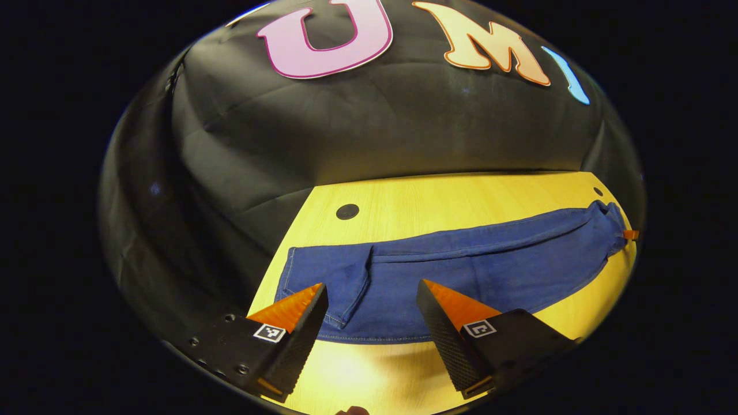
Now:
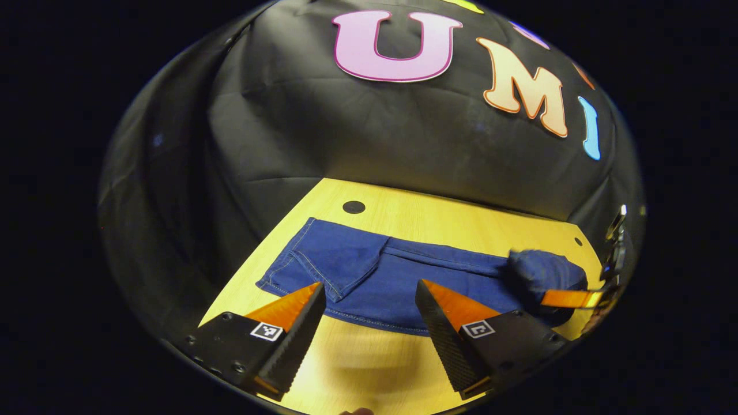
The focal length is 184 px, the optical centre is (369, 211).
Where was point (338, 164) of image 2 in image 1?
[322, 170]
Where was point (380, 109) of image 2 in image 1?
[340, 103]
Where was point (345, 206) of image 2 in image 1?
[338, 213]
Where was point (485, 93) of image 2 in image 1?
[446, 55]
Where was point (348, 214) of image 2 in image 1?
[343, 221]
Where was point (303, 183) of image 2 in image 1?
[296, 197]
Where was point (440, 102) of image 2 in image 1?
[400, 77]
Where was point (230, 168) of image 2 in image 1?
[225, 202]
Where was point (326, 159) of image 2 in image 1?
[310, 168]
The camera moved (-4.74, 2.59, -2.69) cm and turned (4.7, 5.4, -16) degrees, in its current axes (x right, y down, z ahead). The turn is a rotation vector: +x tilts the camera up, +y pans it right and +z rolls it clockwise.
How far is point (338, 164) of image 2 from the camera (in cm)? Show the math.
Match in image 1: (322, 170)
Lens distortion: too large to triangulate
Estimated depth ~ 47.3 cm
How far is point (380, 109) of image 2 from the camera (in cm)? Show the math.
Match in image 1: (340, 103)
Lens distortion: too large to triangulate
Estimated depth ~ 35.9 cm
